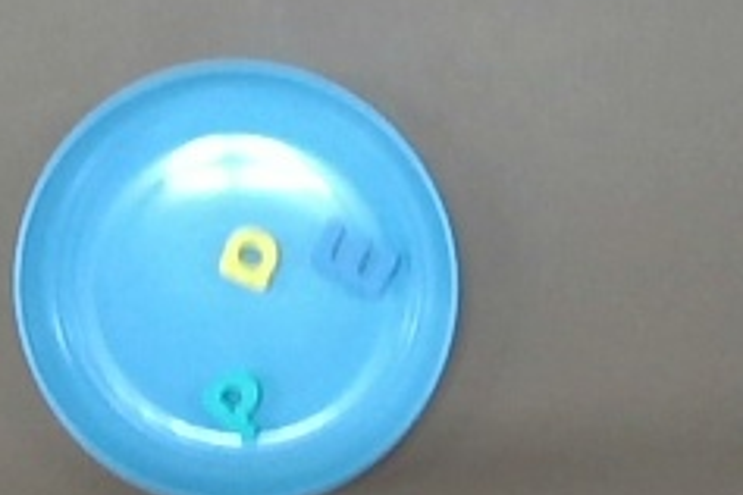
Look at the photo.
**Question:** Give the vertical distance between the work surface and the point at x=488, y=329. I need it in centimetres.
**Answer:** Around 0.0 centimeters.

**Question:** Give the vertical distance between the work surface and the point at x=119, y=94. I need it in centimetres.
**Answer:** Around 2.9 centimeters.

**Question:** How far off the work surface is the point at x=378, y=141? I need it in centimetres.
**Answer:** Around 2.0 centimeters.

